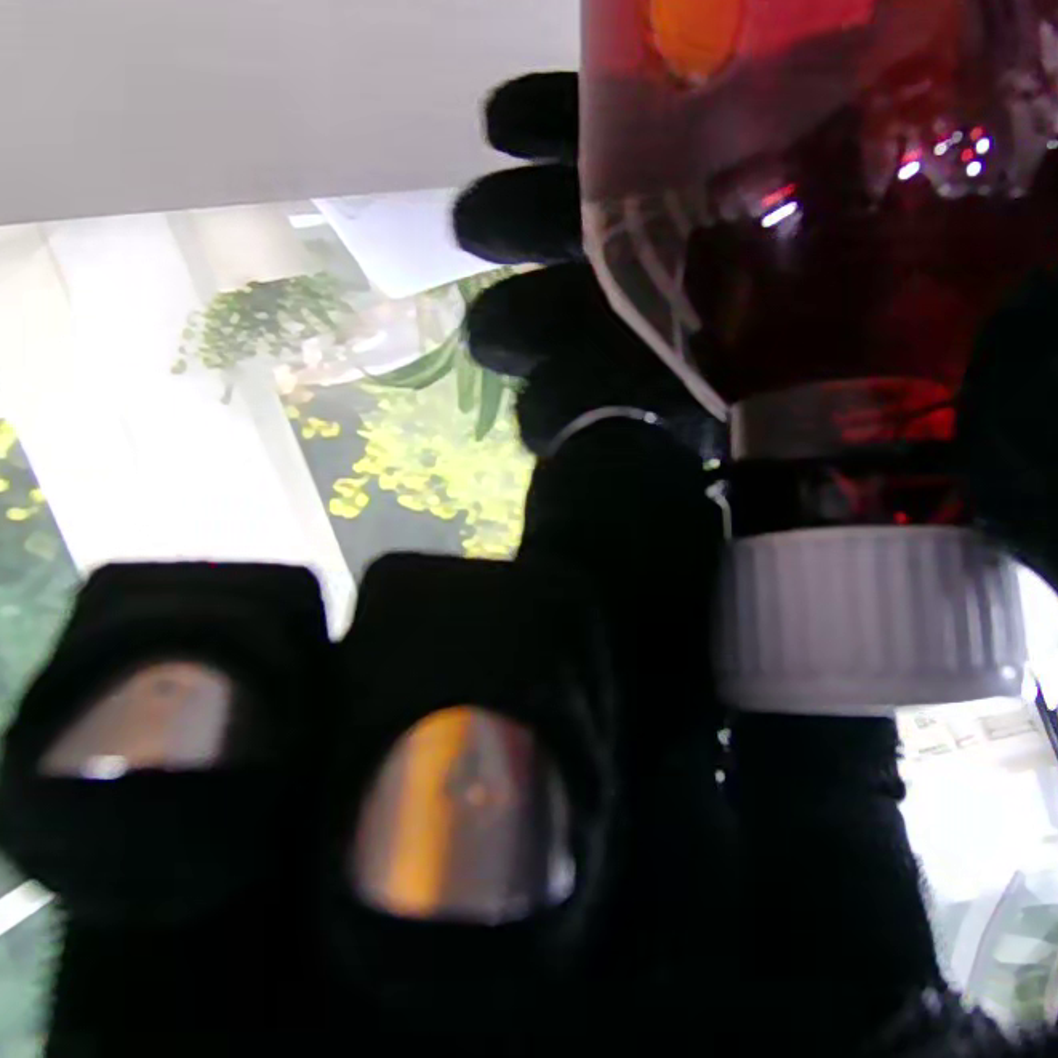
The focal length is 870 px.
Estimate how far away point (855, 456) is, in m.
0.09
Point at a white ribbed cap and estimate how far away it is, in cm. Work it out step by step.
Pixel: (873, 628)
Edges: (869, 527), (869, 713)
Size in the image = 713 - 527 = 186 px
Actual size: about 1.7 cm
Distance from the camera = focal length * actual size / size in the image = 870 * 1.7 / 186 = 8.0 cm
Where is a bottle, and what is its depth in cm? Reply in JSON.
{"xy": [836, 260], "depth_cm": 8.7}
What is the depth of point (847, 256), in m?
0.09
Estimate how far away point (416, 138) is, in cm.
52.9
